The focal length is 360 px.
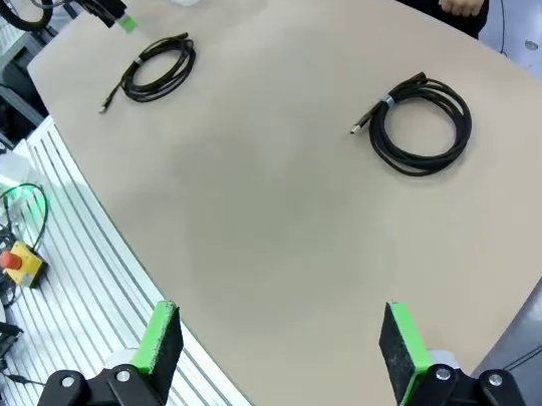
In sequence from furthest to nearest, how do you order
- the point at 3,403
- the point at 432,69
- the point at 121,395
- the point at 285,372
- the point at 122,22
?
the point at 3,403 → the point at 122,22 → the point at 432,69 → the point at 285,372 → the point at 121,395

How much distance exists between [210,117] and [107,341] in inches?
17.37

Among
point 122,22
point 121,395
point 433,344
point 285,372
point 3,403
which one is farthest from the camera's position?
point 3,403

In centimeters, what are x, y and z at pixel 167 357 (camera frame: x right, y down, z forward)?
(-3.7, 5.5, 11.8)

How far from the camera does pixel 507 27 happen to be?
152.9 centimetres

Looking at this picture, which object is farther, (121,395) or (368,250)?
(368,250)

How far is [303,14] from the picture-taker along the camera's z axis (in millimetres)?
588

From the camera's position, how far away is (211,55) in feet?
1.97

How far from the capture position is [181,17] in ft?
2.24

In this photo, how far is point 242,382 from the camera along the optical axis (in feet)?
1.21

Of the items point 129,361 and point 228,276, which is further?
point 228,276

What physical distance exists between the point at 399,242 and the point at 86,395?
36.3cm

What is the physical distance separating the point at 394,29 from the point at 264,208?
1.195 ft

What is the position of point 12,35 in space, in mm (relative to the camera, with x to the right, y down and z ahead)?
(-1417, -934, 1477)

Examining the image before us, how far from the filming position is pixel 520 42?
1.47m

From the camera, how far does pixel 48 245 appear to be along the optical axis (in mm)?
724

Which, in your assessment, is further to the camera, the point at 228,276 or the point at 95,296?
the point at 95,296

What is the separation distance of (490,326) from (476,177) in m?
0.18

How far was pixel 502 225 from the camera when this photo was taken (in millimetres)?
364

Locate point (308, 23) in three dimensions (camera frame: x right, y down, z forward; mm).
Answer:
(65, -311, 574)

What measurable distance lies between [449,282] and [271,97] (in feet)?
1.15

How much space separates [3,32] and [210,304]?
2236 millimetres

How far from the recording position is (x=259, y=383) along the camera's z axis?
0.37 metres
